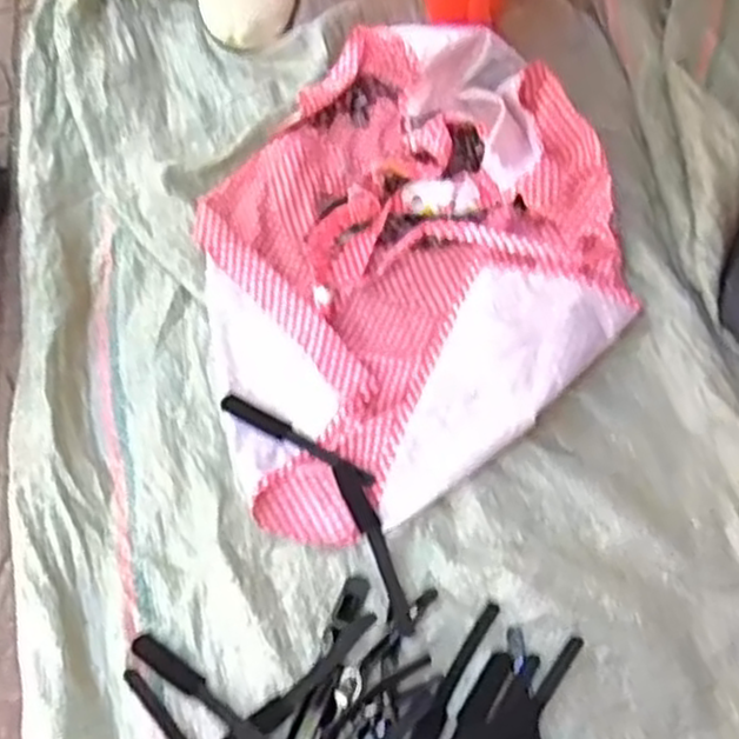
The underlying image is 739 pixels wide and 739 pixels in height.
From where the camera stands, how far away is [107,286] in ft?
2.482

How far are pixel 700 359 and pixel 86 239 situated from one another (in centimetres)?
52.2

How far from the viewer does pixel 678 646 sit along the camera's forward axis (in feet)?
1.982

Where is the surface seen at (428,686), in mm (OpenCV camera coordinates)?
(39, 210, 583)

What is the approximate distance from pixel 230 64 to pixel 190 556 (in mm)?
499

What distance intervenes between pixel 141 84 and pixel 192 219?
0.621 feet

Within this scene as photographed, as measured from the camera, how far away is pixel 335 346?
2.287 feet

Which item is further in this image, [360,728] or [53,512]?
[53,512]

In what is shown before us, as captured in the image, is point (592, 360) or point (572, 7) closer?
point (592, 360)

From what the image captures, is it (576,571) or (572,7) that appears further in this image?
(572,7)

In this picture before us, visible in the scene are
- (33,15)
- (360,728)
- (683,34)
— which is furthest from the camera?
(33,15)

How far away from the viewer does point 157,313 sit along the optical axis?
73.5 centimetres

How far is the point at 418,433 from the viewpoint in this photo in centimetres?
65.7

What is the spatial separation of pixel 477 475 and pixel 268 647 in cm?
19.4

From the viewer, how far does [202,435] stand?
682 millimetres

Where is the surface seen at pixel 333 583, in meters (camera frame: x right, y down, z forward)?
(-0.025, 0.152, 0.628)

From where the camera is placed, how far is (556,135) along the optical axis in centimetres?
76.2

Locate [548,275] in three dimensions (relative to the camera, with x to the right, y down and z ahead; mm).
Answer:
(146, -76, 719)

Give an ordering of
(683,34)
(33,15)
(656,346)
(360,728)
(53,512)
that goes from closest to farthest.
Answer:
(360,728) < (53,512) < (656,346) < (683,34) < (33,15)

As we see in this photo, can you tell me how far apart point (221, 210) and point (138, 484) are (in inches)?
9.93

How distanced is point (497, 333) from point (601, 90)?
0.305 meters

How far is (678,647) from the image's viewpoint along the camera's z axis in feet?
1.981

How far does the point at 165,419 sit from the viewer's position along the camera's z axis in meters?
0.687
